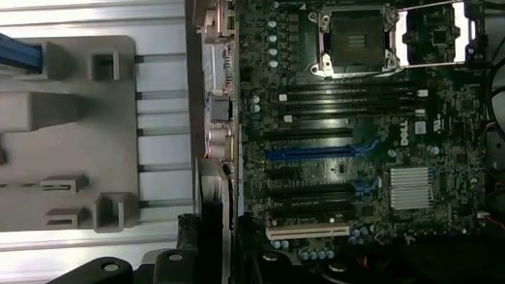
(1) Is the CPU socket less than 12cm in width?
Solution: Yes
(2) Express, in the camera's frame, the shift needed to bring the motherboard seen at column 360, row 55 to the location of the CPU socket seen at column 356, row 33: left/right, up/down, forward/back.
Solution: 0.4cm left, 2.3cm up and 0.1cm back
